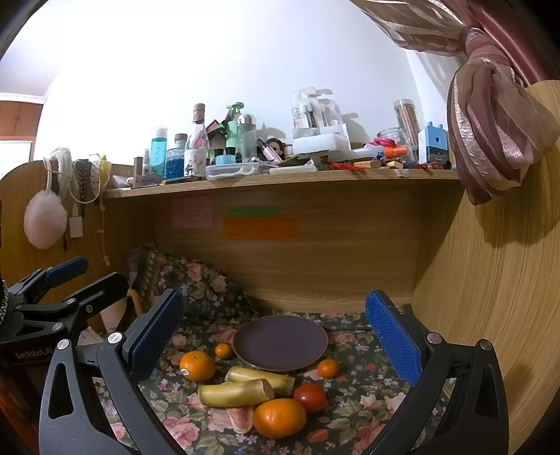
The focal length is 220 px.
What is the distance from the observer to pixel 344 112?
474mm

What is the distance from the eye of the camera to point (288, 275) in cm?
55.7

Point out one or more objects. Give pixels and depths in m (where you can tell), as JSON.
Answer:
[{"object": "dark purple plate", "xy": [280, 343], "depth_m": 0.416}, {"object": "red tomato", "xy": [309, 397], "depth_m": 0.226}, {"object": "floral cloth", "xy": [353, 413]}]

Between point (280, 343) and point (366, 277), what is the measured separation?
0.270 metres

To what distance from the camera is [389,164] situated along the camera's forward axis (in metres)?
0.281

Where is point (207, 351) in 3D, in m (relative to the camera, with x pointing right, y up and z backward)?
(-0.141, -0.249, -0.387)

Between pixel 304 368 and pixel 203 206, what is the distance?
47.8 centimetres

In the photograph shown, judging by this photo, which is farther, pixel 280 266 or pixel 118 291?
pixel 280 266

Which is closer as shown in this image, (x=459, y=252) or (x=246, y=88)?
(x=459, y=252)

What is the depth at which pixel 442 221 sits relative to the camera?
338 mm

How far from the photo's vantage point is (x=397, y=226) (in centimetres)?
47.3

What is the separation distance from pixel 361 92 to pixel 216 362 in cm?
71.7

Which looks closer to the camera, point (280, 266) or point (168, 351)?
point (168, 351)

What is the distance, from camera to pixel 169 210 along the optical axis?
61.2 cm

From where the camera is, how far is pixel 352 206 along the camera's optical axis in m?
0.495

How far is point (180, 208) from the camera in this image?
1.971 ft

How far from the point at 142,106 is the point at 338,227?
31.75 inches

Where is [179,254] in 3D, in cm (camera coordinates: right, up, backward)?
(-29.6, -7.1, -62.8)
